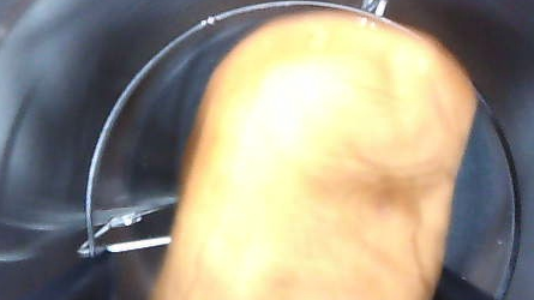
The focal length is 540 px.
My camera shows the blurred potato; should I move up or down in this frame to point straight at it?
up
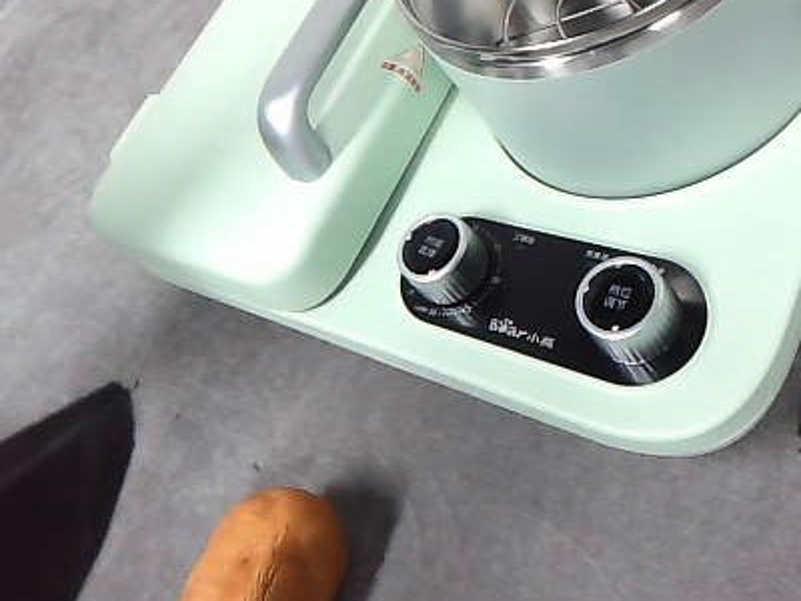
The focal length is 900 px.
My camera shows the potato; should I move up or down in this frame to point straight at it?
down
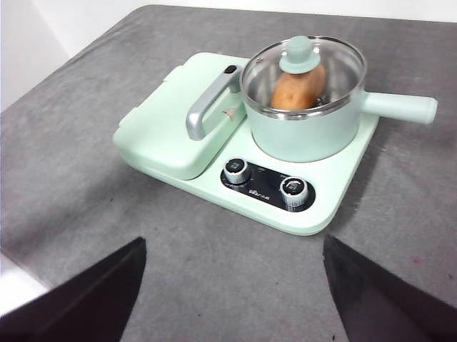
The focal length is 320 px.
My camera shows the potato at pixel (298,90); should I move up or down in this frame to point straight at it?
up
